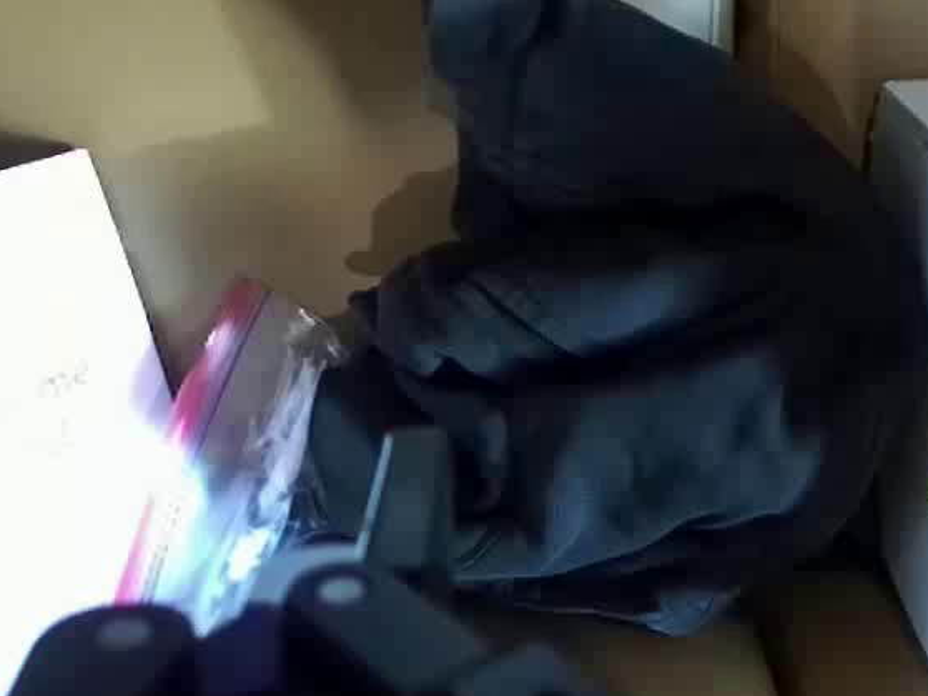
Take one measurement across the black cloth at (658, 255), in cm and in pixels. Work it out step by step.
Real span ~ 36.8 cm
Opposite edges: (556, 608), (717, 51)
Span in the image = sqrt((717 - 556)**2 + (608 - 51)**2) = 580 px
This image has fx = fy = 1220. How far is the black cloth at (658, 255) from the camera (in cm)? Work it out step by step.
Distance from the camera = focal length * real span / span in the image = 1220 * 36.8 / 580 = 77.4 cm
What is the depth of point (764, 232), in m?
0.733
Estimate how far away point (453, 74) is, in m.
0.743
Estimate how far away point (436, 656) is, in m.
0.103
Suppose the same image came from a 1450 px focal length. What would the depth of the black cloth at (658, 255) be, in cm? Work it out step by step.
Distance from the camera = focal length * real span / span in the image = 1450 * 36.8 / 580 = 92.0 cm
